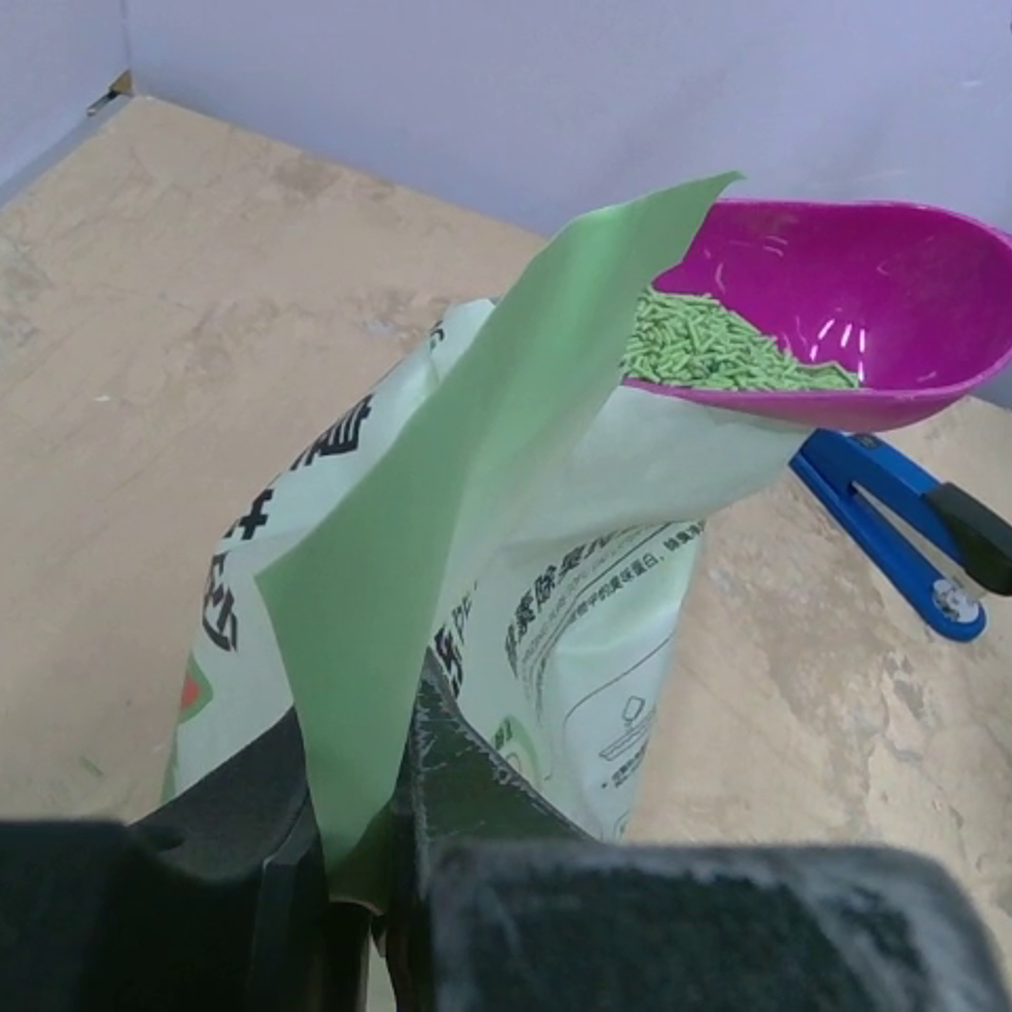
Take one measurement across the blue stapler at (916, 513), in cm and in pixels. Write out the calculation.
Actual size ≈ 5.8 cm
Endpoints: (872, 557), (947, 483)
Size in pixels = √((947 - 872)² + (557 - 483)²) = 105 px
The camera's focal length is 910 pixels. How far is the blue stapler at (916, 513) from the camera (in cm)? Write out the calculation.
Depth = focal length · actual size / size in pixels = 910 · 5.8 / 105 = 50.3 cm
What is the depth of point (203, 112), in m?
0.72
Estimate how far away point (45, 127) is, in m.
0.63
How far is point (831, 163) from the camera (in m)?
0.59
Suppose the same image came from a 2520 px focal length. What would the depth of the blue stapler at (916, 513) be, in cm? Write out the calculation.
Depth = focal length · actual size / size in pixels = 2520 · 5.8 / 105 = 139.2 cm
